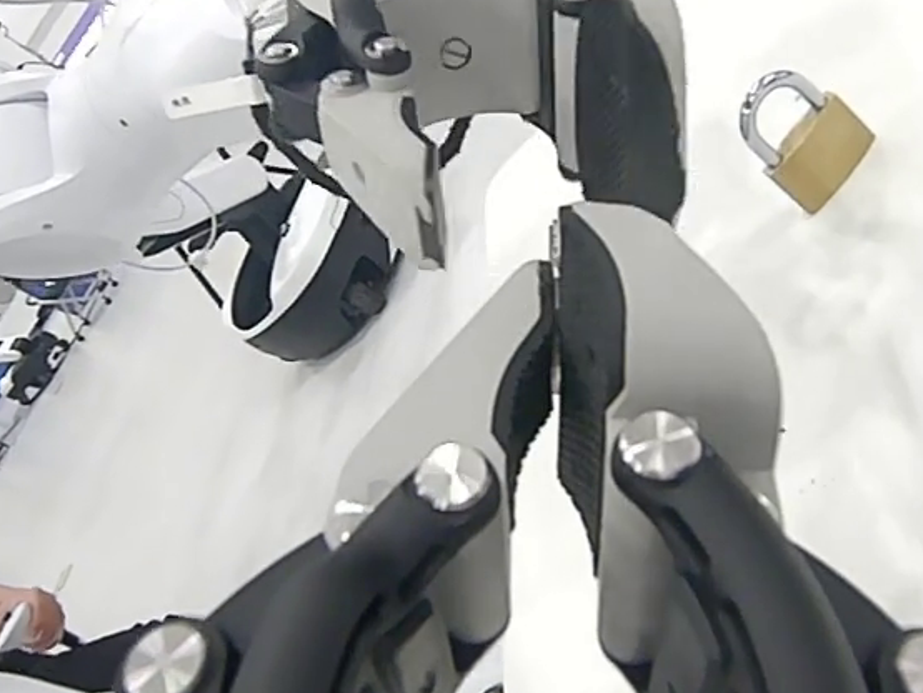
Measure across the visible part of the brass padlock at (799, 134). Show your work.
Real span ≈ 4.2 cm
Endpoints: (765, 169), (837, 97)
Span in the image = √((837 − 765)² + (169 − 97)²) = 102 px
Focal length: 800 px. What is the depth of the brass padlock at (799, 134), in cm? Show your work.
Depth = focal length × real span / span in the image = 800 × 4.2 / 102 = 32.9 cm
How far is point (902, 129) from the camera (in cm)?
33.7
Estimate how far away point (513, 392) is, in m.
0.102
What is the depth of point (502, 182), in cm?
63.7
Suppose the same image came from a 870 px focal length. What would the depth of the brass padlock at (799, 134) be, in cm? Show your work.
Depth = focal length × real span / span in the image = 870 × 4.2 / 102 = 35.8 cm
